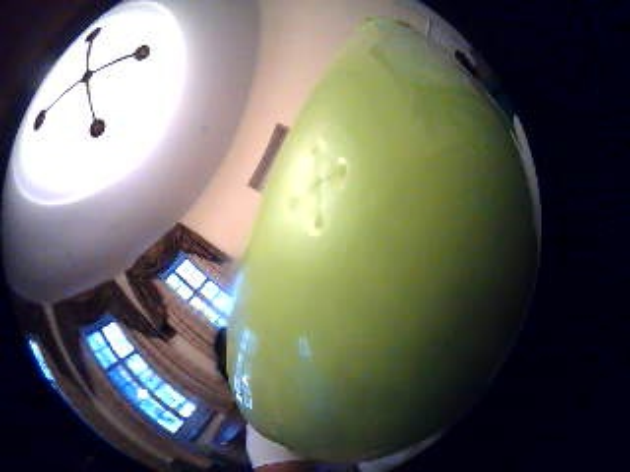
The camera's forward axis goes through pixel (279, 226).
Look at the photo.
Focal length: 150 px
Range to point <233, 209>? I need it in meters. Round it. 3.1
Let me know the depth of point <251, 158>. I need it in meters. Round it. 3.2
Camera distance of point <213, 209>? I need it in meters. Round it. 3.2
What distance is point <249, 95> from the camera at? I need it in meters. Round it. 2.7
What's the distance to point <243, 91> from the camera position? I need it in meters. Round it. 2.5
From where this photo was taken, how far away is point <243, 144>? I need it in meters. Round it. 3.3
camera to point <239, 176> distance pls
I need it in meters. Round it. 3.3
